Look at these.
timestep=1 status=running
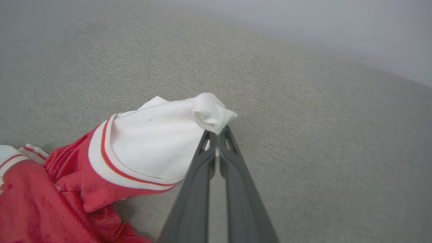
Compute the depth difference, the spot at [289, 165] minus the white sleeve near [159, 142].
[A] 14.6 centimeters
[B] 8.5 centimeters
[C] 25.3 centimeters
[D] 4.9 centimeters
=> B
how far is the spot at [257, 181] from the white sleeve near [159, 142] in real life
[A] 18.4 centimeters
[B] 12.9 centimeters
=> B
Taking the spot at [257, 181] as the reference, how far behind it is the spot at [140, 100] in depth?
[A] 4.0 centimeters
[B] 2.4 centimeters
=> A
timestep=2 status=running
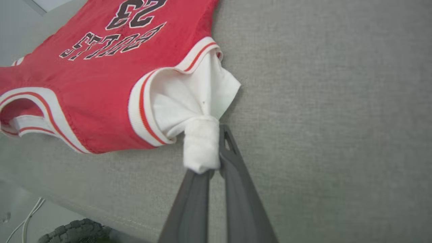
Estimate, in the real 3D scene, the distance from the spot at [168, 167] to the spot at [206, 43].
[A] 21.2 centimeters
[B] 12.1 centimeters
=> B
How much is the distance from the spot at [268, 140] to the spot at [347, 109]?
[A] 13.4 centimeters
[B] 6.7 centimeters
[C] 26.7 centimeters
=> B
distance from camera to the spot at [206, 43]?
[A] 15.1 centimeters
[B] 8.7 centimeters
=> A
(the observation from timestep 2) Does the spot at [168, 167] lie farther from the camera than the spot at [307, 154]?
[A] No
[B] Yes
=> B
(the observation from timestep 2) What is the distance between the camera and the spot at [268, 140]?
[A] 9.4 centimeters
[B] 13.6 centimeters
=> B
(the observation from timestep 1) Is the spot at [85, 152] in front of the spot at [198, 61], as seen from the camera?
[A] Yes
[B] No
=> A
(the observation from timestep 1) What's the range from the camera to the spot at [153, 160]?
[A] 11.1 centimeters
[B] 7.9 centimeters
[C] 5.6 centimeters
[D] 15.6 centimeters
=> A
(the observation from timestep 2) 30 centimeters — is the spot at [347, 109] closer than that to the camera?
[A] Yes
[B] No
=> A
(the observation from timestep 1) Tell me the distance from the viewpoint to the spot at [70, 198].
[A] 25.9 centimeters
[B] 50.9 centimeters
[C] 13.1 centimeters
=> C
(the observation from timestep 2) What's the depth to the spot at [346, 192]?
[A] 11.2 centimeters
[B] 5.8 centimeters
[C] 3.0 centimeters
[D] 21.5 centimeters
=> A
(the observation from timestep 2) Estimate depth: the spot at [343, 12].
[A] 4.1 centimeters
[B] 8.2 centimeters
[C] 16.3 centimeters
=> C
